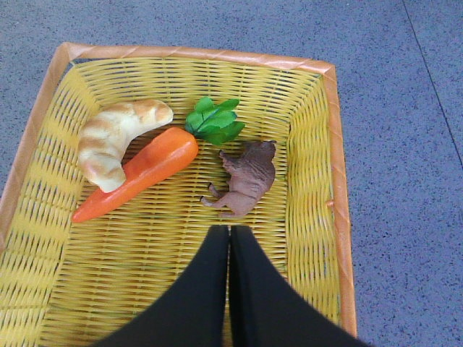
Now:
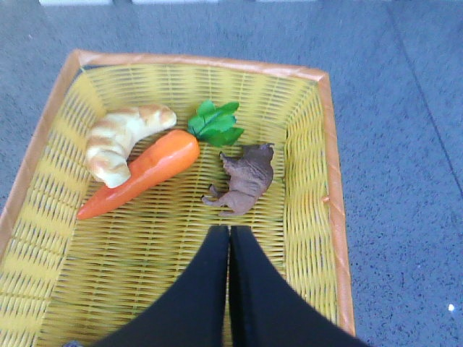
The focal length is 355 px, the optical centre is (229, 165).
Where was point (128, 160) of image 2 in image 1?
[123, 160]
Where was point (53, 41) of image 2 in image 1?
[41, 28]
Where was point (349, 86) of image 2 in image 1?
[355, 74]
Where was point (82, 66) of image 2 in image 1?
[72, 60]
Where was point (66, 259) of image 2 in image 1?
[63, 263]
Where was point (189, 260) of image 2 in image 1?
[188, 263]
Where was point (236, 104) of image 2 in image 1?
[236, 100]
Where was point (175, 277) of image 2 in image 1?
[174, 280]
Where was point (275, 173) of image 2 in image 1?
[277, 170]
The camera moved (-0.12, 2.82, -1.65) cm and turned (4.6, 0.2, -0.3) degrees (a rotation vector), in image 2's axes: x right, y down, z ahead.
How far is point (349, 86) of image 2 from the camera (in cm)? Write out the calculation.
Same point in image 1: (355, 74)
Lens distortion: small
With the camera's turn undone = (355, 74) rotated by (-4.6, -0.2, 0.3) degrees = (352, 105)
Shift in y = 105 - 86 = 19 px
Pixels from centre = 105 - 165 = -60 px
Depth = (focal length * move down - pixels from centre * move ahead) / shift = (355 * 2.82 - (-60) * (-1.65)) / 19 = (1001.1 - 99) / 19 = 902.1 / 19 = 47.5 cm
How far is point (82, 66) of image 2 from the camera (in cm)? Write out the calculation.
Same point in image 1: (72, 60)
Lens distortion: small
With the camera's turn undone = (72, 60) rotated by (-4.6, -0.2, 0.3) degrees = (74, 89)
Shift in y = 89 - 66 = 23 px
Pixels from centre = 89 - 165 = -76 px
Depth = (focal length * move down - pixels from centre * move ahead) / shift = (355 * 2.82 - (-76) * (-1.65)) / 23 = (1001.1 - 125.4) / 23 = 875.7 / 23 = 38.1 cm
